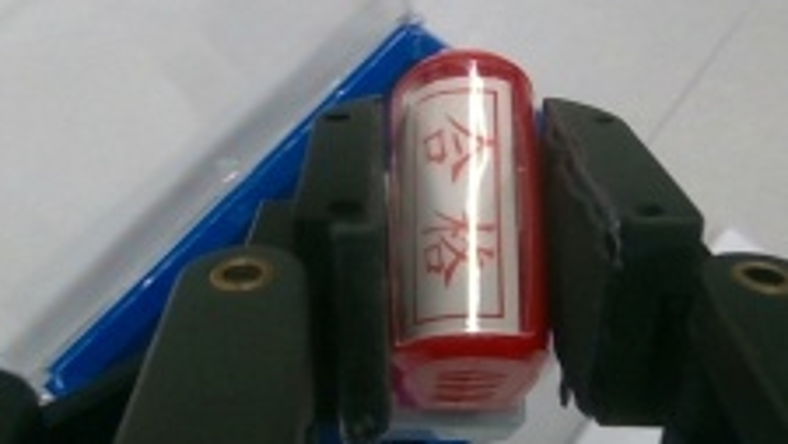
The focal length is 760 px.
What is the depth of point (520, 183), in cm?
10.4
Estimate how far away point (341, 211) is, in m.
0.09
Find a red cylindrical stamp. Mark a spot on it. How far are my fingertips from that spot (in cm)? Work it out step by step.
Where the fingertips would meet: at (443, 201), depth ≈ 10.8 cm
Red cylindrical stamp: at (467, 309), depth ≈ 9.7 cm
Forward = object depth − fingertip depth = 9.7 − 10.8 = -1.1 cm
Right of the fingertips ≈ 0.3 cm
Down from the fingertips ≈ 1.4 cm
Straight-line distance = √(forward² + right² + down²) = √((-1.1)² + 0.3² + 1.4²) = 1.8 cm
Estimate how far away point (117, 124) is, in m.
0.21
